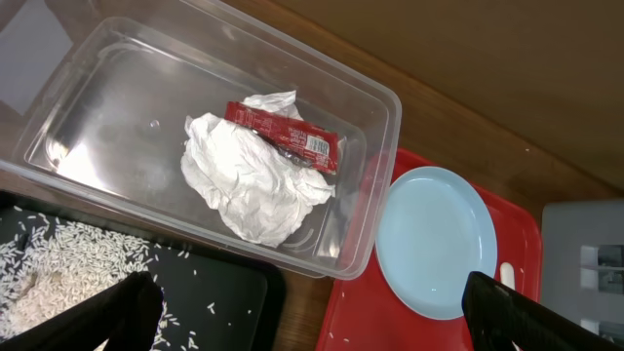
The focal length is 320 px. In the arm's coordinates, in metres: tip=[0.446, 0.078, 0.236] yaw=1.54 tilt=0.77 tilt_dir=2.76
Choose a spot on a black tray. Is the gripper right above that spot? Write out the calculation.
Black tray: pixel (237, 282)
Where the gripper would land: (232, 267)
Offset right in the picture ~ 0.005 m
Offset up in the picture ~ -0.014 m
Picture right, in the arm's axes = (cos(yaw), sin(yaw)) = (cos(1.54), sin(1.54)) = (0.031, 1.000)
Picture up, in the arm's axes = (-sin(yaw), cos(yaw)) = (-1.000, 0.031)
Move = offset right * picture right + offset up * picture up = 0.005 * (0.031, 1.000) + (-0.014) * (-1.000, 0.031) = (0.014, 0.005) m
New position = tip + move = (0.446, 0.078) + (0.014, 0.005) = (0.460, 0.083) m
Length of the move = sqrt(0.014**2 + 0.005**2) = 0.015 m
Lined up (within 0.02 m)? 0.015 < 0.02, so yes
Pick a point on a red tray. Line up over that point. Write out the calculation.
Red tray: pixel (371, 323)
Where the gripper would land: (232, 267)
Offset right in the picture ~ 0.158 m
Offset up in the picture ~ -0.059 m
Picture right, in the arm's axes = (cos(yaw), sin(yaw)) = (cos(1.54), sin(1.54)) = (0.031, 1.000)
Picture up, in the arm's axes = (-sin(yaw), cos(yaw)) = (-1.000, 0.031)
Move = offset right * picture right + offset up * picture up = 0.158 * (0.031, 1.000) + (-0.059) * (-1.000, 0.031) = (0.064, 0.156) m
New position = tip + move = (0.446, 0.078) + (0.064, 0.156) = (0.510, 0.234) m
Length of the move = sqrt(0.064**2 + 0.156**2) = 0.169 m
Lined up before the move (within 0.02 m)? 0.169 >= 0.02, so no
